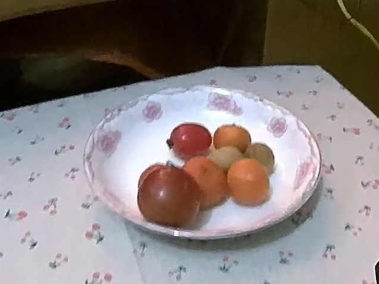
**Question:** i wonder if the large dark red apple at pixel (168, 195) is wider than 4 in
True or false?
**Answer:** false

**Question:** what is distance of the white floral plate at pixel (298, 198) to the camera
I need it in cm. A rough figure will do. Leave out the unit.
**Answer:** 30

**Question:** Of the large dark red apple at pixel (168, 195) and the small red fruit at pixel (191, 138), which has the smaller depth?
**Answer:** large dark red apple

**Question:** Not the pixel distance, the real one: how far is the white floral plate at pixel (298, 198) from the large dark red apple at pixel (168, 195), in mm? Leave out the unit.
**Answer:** 94

